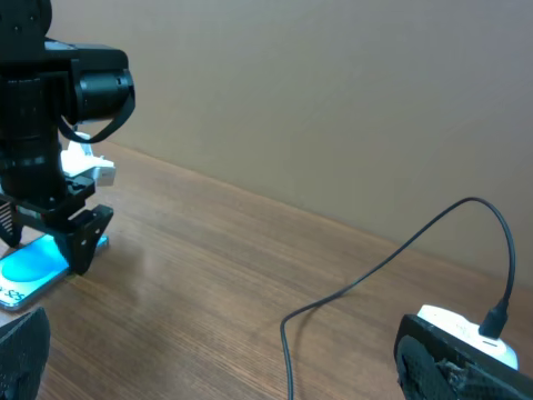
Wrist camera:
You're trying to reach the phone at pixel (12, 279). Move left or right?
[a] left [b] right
a
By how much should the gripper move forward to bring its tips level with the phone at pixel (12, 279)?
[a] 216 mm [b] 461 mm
a
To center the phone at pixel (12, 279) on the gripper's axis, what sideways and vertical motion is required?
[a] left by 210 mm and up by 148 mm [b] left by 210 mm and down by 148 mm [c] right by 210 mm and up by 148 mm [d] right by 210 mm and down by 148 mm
b
